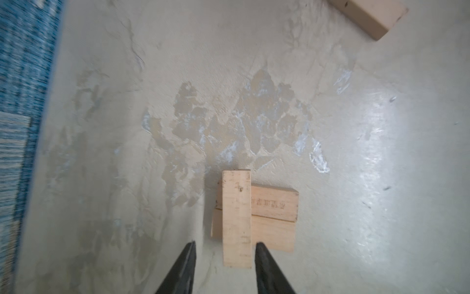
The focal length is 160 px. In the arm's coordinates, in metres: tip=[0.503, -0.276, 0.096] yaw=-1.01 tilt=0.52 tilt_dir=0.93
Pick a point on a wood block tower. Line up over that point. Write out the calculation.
Wood block tower: at (236, 218)
Spot straight below the gripper: (235, 205)
Offset right in the picture: about 0.002 m
Offset up in the picture: about -0.010 m
Picture right, in the arm's axes = (cos(yaw), sin(yaw)) = (cos(-1.01), sin(-1.01)) = (0.532, -0.847)
Picture up, in the arm's axes = (-sin(yaw), cos(yaw)) = (0.847, 0.532)
Move = offset right * picture right + offset up * picture up = 0.002 * (0.532, -0.847) + (-0.010) * (0.847, 0.532) = (-0.007, -0.007) m
New position = tip + move = (0.503, -0.276) + (-0.007, -0.007) = (0.496, -0.283) m
Length of the move = sqrt((-0.007)^2 + (-0.007)^2) = 0.010 m
Lined up to begin with (within 0.02 m)? 0.010 < 0.02, so yes
